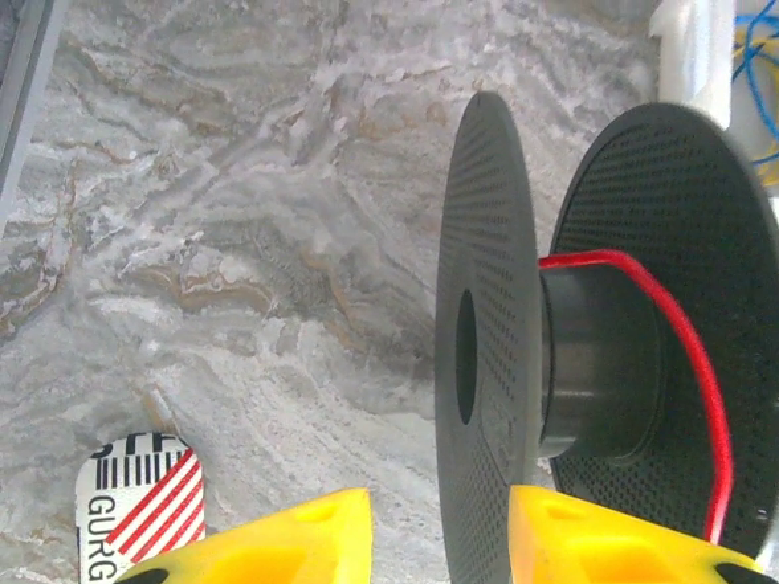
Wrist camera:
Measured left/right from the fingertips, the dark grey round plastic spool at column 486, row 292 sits 16 mm to the right.
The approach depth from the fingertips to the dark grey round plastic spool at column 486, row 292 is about 88 mm.
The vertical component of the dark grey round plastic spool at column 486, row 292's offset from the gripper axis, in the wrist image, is 7 mm up.
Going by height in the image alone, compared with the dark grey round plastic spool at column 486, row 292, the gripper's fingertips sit lower.
